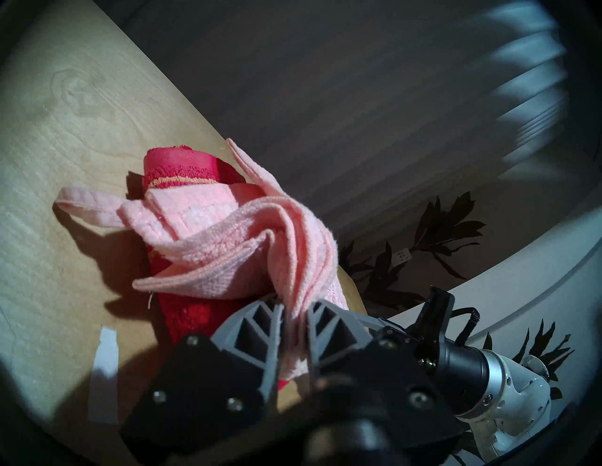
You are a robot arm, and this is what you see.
is the spot at column 358, row 195 nearer to camera compared to the red towel at column 183, row 165
Options: No | Yes
Answer:
No
is the spot at column 378, row 374 nearer to camera compared to the spot at column 366, row 85
Options: Yes | No
Answer:
Yes
is the spot at column 439, row 95 nearer to camera compared to the spot at column 204, row 295
Options: Yes | No
Answer:
No
